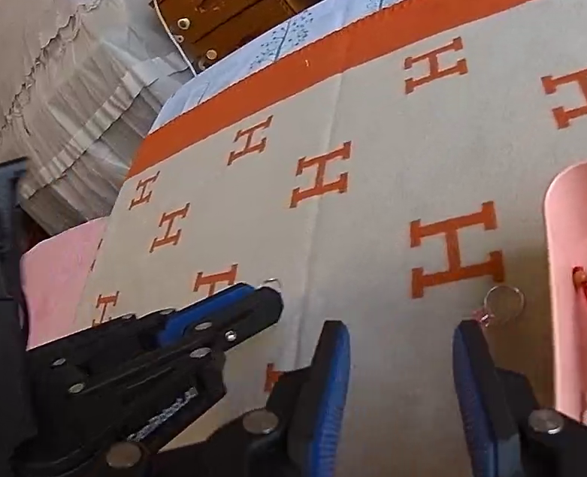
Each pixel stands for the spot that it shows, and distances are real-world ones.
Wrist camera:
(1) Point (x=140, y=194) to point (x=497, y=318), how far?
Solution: 42.8cm
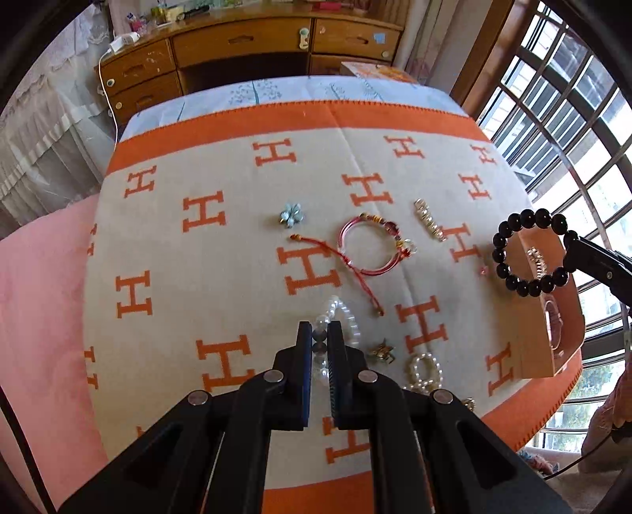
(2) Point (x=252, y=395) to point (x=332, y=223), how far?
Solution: 18.4cm
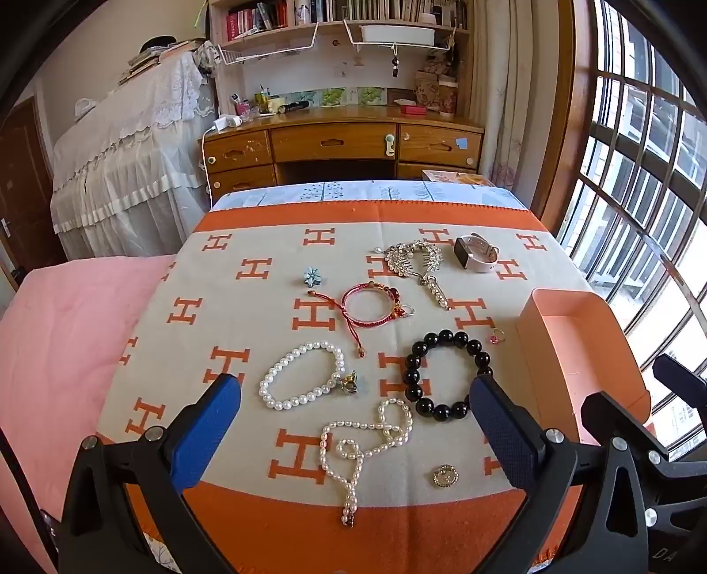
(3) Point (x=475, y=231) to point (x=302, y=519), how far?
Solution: 43.2cm
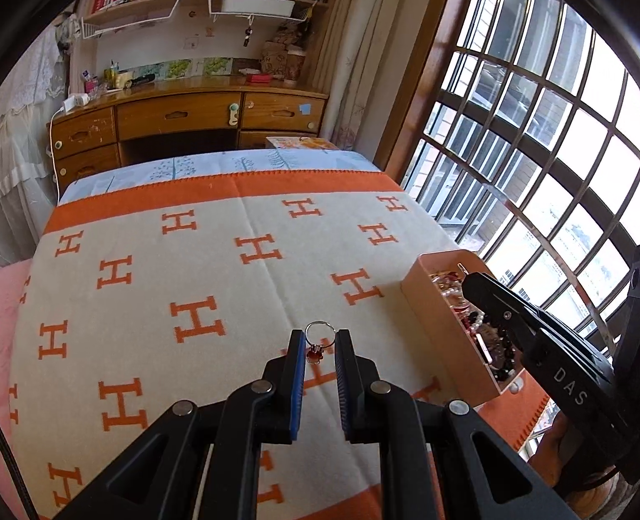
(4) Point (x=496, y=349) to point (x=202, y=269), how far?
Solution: 34.8cm
